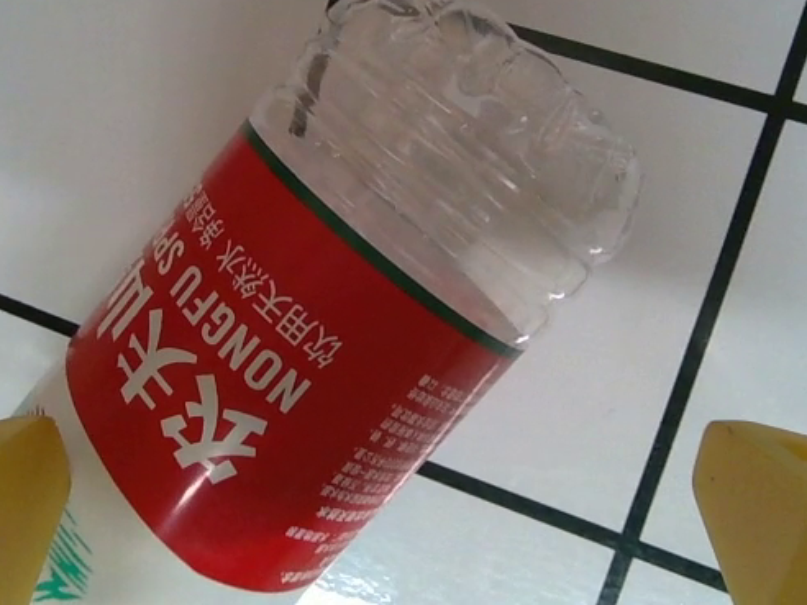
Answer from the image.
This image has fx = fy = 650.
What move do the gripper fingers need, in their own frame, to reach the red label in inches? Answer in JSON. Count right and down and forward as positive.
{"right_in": -0.6, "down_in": -0.5, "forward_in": 0.0}
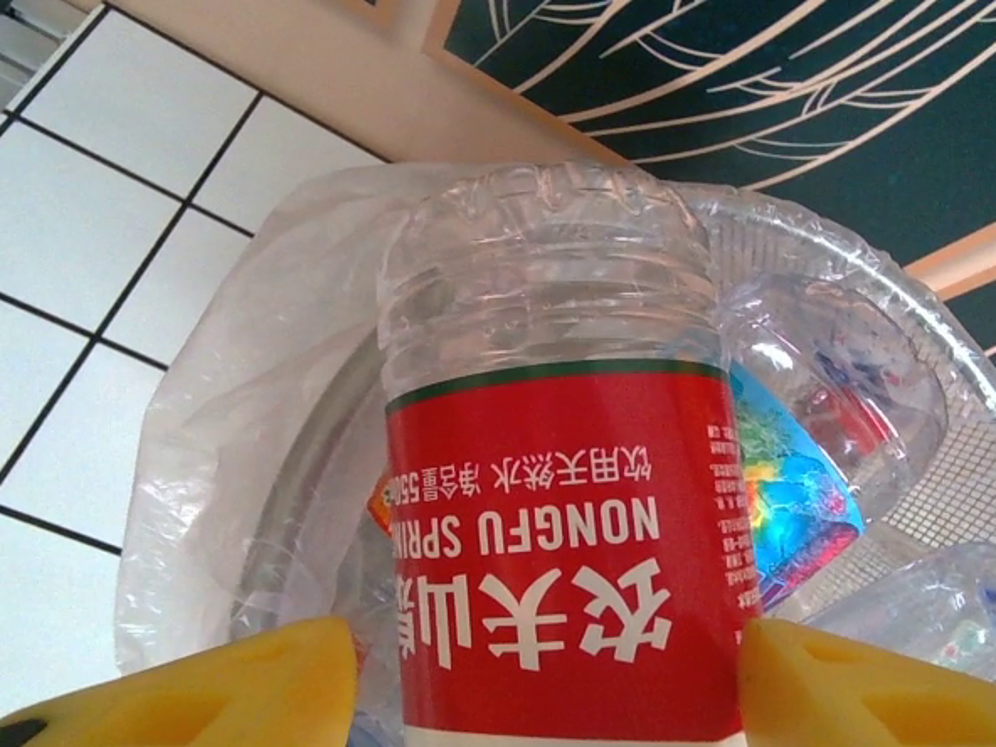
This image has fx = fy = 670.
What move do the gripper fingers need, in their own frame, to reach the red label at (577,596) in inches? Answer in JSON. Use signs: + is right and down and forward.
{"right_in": 0.2, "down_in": -0.3, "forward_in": 0.1}
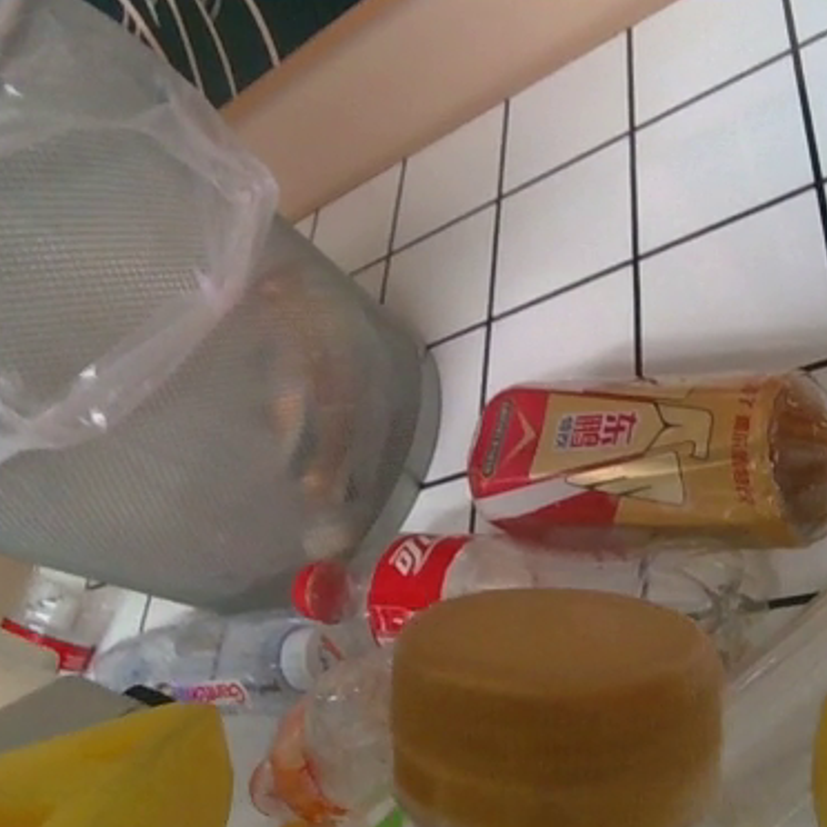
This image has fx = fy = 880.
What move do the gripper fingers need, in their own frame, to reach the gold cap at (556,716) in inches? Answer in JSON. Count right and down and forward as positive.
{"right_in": 0.1, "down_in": -0.4, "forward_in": -0.3}
